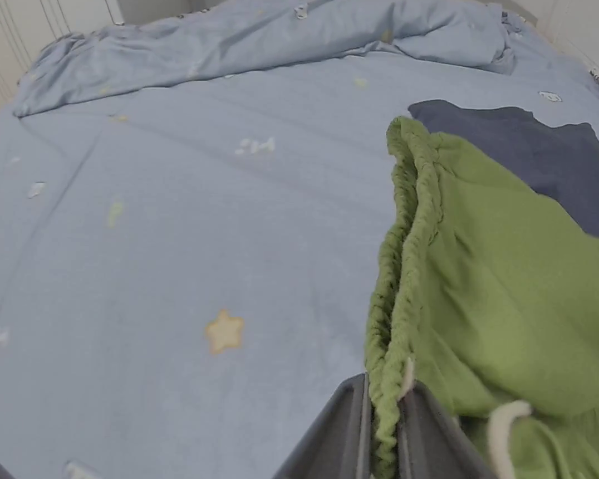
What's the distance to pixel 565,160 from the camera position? 25.8cm
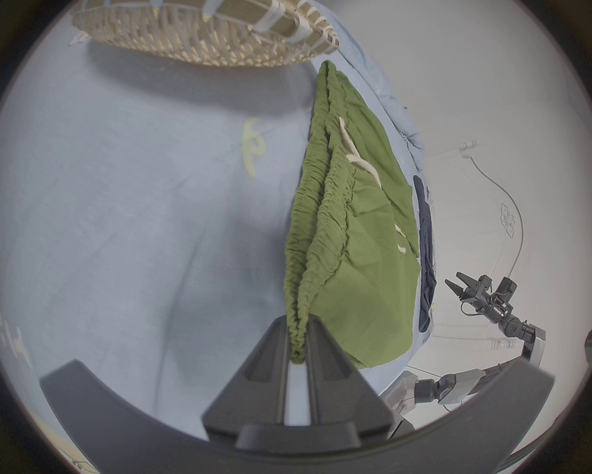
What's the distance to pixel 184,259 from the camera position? 7.4cm
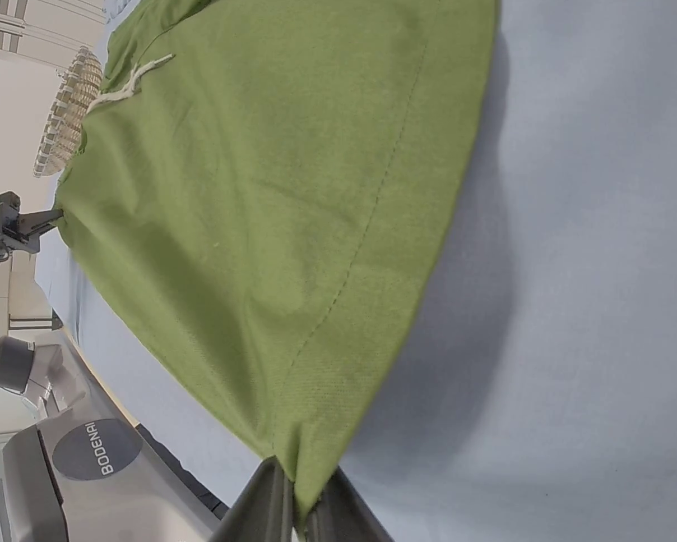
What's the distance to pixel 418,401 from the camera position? 7.9cm
